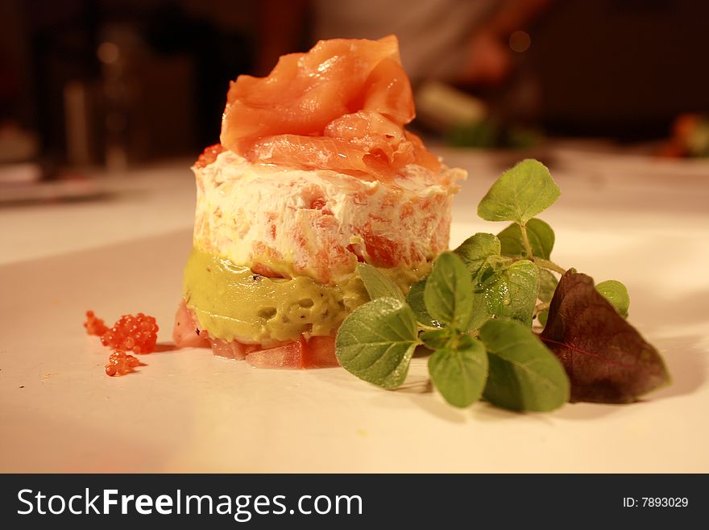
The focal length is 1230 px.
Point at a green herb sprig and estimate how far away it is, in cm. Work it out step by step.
Pixel: (504, 317)
Edges: (354, 310), (657, 351)
Apparent size = √((657 - 354)² + (351 - 310)²) = 306 px
Real size ≈ 7.1 cm
Depth = focal length · real size / apparent size = 1230 · 7.1 / 306 = 28.5 cm
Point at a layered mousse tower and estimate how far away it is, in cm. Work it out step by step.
Pixel: (309, 203)
Edges: (234, 356), (391, 36)
Apparent size = √((391 - 234)² + (356 - 36)²) = 356 px
Real size ≈ 9.1 cm
Depth = focal length · real size / apparent size = 1230 · 9.1 / 356 = 31.4 cm
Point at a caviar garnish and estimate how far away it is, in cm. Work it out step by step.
Pixel: (124, 340)
Edges: (86, 331), (155, 343)
Apparent size = √((155 - 86)² + (343 - 331)²) = 70 px
Real size ≈ 1.9 cm
Depth = focal length · real size / apparent size = 1230 · 1.9 / 70 = 33.4 cm
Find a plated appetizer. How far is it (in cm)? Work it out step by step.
Pixel: (383, 250)
Edges: (205, 149), (648, 391)
Apparent size = √((648 - 205)² + (391 - 149)²) = 505 px
Real size ≈ 12.8 cm
Depth = focal length · real size / apparent size = 1230 · 12.8 / 505 = 31.2 cm
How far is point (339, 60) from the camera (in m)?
0.32
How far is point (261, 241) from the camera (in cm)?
31.3
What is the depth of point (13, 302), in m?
0.37
